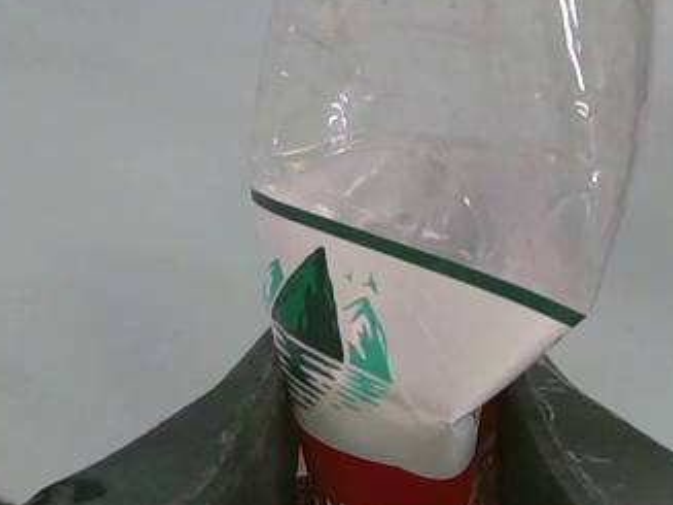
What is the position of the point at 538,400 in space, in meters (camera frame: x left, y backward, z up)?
(-0.026, -0.103, -0.019)

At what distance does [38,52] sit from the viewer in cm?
57.6

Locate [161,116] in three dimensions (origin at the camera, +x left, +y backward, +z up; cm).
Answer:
(10.5, -49.7, 8.2)

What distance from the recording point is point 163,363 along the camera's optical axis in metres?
0.388

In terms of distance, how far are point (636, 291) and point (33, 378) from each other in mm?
288

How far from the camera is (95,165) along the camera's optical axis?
487 mm

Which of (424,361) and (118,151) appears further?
(118,151)

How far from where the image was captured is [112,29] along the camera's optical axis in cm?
56.9

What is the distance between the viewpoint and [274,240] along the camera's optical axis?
0.376ft

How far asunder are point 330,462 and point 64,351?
0.327m

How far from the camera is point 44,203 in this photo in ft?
1.574

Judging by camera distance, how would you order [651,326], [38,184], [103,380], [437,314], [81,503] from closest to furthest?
1. [81,503]
2. [437,314]
3. [651,326]
4. [103,380]
5. [38,184]

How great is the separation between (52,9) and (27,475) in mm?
368

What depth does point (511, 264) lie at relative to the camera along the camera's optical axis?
97 millimetres

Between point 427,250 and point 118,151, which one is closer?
point 427,250

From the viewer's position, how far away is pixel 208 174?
45.6 centimetres

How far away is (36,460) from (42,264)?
0.117 meters

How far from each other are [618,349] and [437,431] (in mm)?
249

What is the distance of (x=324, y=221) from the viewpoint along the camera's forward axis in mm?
109

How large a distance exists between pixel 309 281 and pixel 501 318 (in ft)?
0.089

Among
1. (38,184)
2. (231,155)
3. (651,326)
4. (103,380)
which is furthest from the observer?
(38,184)

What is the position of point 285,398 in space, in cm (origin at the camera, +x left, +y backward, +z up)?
(0.7, -11.5, -2.1)

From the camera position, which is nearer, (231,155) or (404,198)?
(404,198)
